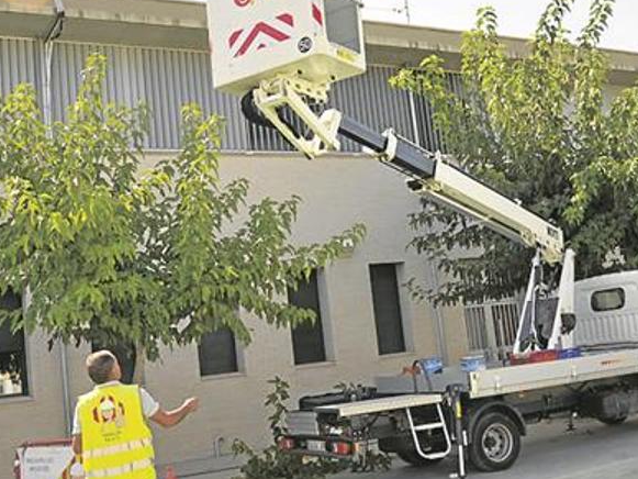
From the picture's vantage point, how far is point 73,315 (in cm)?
891

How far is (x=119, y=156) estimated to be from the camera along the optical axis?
34.0ft

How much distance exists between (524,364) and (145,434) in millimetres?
6863

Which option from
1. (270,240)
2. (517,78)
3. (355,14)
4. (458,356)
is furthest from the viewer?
(458,356)

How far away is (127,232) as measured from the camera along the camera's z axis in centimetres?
965

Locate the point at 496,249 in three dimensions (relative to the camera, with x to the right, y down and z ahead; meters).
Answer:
(2.91, 0.17, 15.18)

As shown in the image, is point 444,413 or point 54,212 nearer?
point 54,212

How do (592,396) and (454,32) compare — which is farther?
(454,32)

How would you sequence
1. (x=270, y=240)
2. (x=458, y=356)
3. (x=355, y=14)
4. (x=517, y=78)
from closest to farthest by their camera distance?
1. (x=355, y=14)
2. (x=270, y=240)
3. (x=517, y=78)
4. (x=458, y=356)

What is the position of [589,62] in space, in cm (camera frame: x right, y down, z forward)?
(461, -303, 1587)

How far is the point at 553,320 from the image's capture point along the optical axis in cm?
1318

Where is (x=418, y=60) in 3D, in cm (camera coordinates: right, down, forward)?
(201, -360, 1861)

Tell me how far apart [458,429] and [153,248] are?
4039mm

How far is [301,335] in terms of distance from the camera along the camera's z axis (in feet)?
53.9

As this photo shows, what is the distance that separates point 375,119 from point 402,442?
8.89 metres

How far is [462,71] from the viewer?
16395 millimetres

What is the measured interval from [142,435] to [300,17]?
13.8 feet

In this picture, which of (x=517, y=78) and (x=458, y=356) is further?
(x=458, y=356)

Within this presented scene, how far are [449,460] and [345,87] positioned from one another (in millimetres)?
8679

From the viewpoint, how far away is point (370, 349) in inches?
667

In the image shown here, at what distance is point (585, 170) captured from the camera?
14.2m

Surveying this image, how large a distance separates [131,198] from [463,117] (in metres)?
7.38

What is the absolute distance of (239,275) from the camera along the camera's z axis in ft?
32.9
